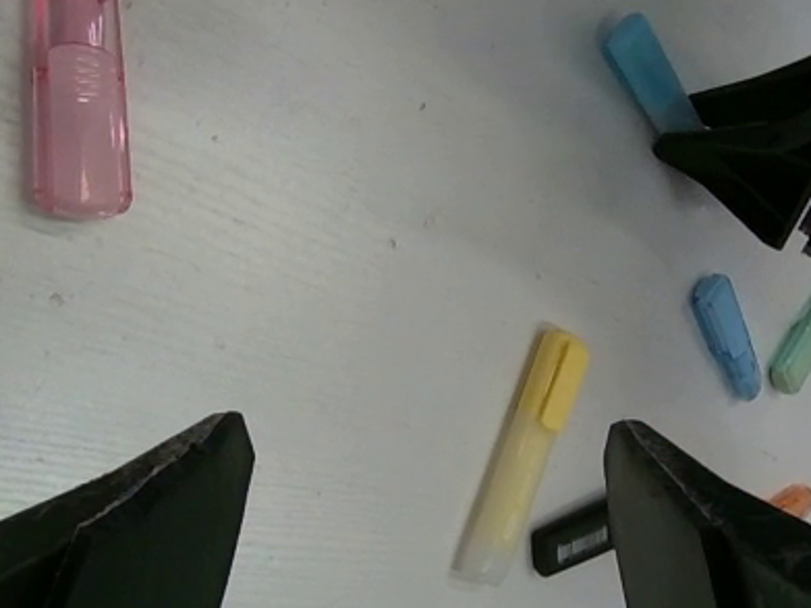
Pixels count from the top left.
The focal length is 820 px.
In this photo, the way the green highlighter at (793, 360) must go, left or right, to reach the pink highlighter at (79, 131) is left.
Looking at the image, the green highlighter at (793, 360) is positioned relative to the pink highlighter at (79, 131) in this vertical direction: down.
the depth move for the pink highlighter at (79, 131) to reach the green highlighter at (793, 360), relative to the camera, is farther
